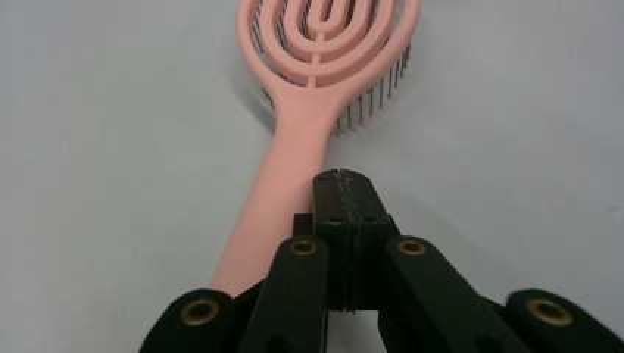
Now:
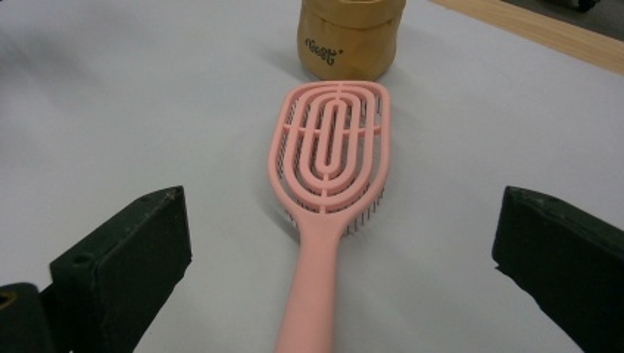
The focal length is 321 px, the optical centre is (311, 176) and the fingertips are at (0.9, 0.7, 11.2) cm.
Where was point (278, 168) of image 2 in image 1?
[255, 26]
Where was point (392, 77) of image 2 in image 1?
out of view
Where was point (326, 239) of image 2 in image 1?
[312, 122]
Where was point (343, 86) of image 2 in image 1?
out of view
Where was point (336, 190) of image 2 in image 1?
[333, 55]
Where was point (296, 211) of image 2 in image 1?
[274, 84]
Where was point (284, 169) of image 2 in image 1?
[262, 28]
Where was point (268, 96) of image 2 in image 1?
out of view
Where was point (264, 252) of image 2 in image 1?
[228, 143]
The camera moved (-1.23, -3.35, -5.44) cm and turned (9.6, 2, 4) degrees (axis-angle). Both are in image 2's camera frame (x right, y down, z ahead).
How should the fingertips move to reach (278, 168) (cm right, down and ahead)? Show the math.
Match in image 1: (255, 26)
Lens distortion: small
Corrected for the turn = (255, 26) rotated by (-9.6, -2, -4) degrees = (239, 91)
Disparity in y = 91 − 168 = -77 px
Pixels from centre = 91 − 176 = -85 px
Depth = (focal length × move down − pixels from centre × move ahead) ÷ disparity = (321 × (-3.35) − (-85) × (-5.44)) ÷ (-77) = (-1075.35 − 462.4) ÷ (-77) = -1537.75 ÷ (-77) = 20.0 cm
Right of the camera = (x − centre x) × depth ÷ focal length = (278 − 311) × 20.0 ÷ 321 = -2.1 cm
Down from the camera = (y − centre y) × depth ÷ focal length = (168 − 176) × 20.0 ÷ 321 = -0.5 cm
From the fingertips = (right, down, depth) − fingertips = (-2.1, -0.5, 20.0) − (0.9, 0.7, 11.2) = (-3.0, -1.2, 8.8) cm
Between the fingers? no
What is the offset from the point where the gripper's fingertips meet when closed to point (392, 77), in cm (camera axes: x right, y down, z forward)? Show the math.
Match in image 1: out of view, so can't triangulate
Depth by eye ≈ 28.0 cm
Right of the camera = (x − centre x) × depth ÷ focal length = (392 − 311) × 28.0 ÷ 321 = 7.1 cm
Down from the camera = (y − centre y) × depth ÷ focal length = (77 − 176) × 28.0 ÷ 321 = -8.6 cm
From the fingertips = (right, down, depth) − fingertips = (7.1, -8.6, 28.0) − (0.9, 0.7, 11.2) = (6.2, -9.3, 16.8) cm
Between the fingers? no
